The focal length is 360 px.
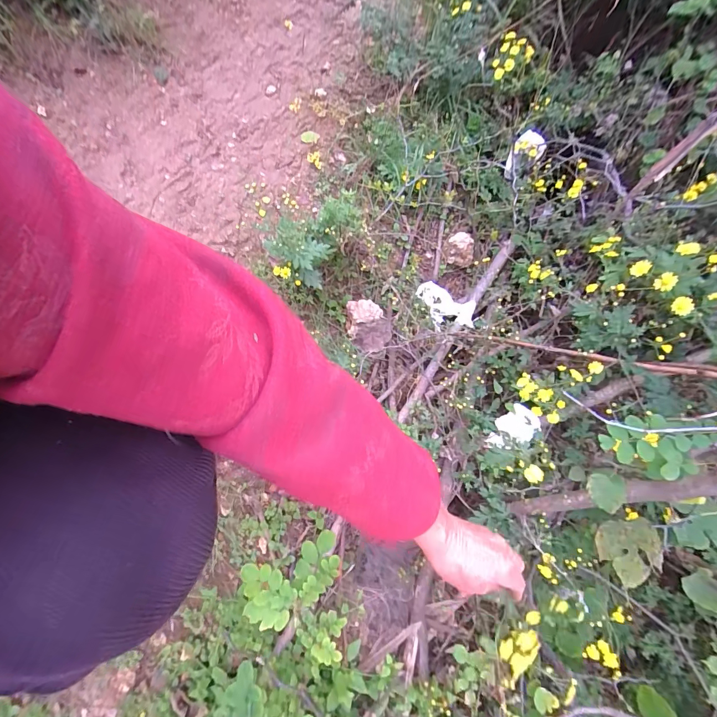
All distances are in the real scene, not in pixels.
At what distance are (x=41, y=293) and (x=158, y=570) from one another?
142 millimetres

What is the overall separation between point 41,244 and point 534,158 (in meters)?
0.821

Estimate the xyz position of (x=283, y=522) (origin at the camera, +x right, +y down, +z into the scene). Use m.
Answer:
(-0.109, 0.237, 0.527)

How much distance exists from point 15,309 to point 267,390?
11.8 cm

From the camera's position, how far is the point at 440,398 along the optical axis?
0.624m

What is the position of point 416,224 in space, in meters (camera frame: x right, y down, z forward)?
(0.125, -0.286, 0.777)

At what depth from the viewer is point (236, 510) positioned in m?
0.534

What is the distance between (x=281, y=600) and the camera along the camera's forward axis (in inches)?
13.04

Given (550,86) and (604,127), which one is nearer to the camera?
(604,127)

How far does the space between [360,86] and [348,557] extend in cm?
94.5

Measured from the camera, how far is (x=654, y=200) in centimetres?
50.3

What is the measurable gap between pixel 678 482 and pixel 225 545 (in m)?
0.543

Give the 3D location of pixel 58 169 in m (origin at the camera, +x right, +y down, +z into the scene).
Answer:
(-0.112, -0.071, 0.136)

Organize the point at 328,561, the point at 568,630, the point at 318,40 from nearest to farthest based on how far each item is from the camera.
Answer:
the point at 328,561 → the point at 568,630 → the point at 318,40

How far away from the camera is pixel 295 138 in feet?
2.462

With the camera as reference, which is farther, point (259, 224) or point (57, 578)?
point (259, 224)

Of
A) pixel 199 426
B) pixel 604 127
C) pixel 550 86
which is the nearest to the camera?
pixel 199 426

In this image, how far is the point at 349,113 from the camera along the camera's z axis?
744mm

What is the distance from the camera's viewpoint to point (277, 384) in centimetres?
22.0

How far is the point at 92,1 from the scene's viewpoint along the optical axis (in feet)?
2.289

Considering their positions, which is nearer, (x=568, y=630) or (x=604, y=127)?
(x=604, y=127)

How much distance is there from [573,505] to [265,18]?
117.7 centimetres

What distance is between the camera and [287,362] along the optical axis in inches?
8.82
